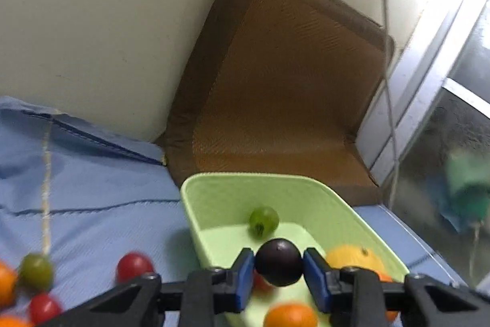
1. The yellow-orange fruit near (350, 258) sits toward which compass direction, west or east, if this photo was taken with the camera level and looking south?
West
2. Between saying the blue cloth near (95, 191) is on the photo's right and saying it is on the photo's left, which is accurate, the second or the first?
The second
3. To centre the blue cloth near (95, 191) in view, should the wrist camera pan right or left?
Left
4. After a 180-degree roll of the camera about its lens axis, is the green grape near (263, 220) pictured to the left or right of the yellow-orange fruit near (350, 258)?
Right
